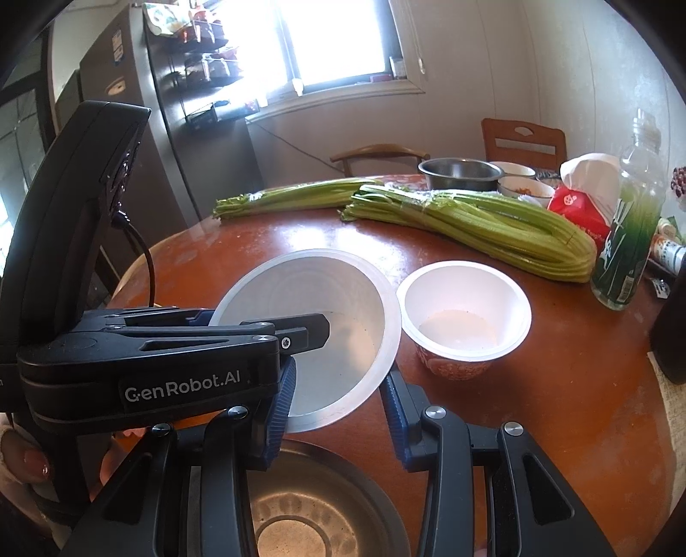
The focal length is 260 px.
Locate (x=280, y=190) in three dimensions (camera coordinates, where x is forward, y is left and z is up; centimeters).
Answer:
(53.4, 12.6, 22.3)

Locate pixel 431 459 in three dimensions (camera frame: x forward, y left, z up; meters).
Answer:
(0.064, -0.027, -0.049)

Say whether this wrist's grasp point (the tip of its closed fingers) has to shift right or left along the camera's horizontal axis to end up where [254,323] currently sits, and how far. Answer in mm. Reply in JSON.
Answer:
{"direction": "left", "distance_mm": 34}

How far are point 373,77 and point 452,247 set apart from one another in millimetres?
1146

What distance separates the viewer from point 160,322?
0.395 feet

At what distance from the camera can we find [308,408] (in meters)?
0.144

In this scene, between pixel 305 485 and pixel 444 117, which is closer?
pixel 305 485

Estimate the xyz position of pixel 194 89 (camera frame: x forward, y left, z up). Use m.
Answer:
(0.711, 0.582, 0.824)

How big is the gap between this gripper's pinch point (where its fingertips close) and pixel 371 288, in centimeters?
4.4

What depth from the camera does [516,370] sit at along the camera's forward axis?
0.180 metres

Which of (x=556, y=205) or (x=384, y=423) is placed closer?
(x=384, y=423)

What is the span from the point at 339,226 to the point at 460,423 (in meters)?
0.397

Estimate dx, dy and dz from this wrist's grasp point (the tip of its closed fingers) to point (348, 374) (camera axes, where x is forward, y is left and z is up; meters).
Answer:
(0.023, -0.005, -0.012)

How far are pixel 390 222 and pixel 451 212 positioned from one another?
4.55 inches

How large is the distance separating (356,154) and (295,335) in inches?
49.79

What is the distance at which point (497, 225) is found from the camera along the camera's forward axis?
266 mm

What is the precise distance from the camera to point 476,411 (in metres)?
0.166

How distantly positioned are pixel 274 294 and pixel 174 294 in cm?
30.2

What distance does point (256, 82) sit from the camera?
109.0 centimetres

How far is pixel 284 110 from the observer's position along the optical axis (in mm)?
1091

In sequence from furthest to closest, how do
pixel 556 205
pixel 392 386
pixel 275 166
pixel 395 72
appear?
pixel 275 166 → pixel 395 72 → pixel 556 205 → pixel 392 386

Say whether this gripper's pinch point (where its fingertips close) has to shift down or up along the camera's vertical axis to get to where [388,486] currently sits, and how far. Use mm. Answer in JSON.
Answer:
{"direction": "down", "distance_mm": 91}

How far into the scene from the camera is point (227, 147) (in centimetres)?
102.7

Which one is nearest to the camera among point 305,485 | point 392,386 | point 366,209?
point 392,386

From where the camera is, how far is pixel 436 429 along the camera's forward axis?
7.0cm

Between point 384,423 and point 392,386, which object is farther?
point 384,423

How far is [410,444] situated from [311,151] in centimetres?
140.3
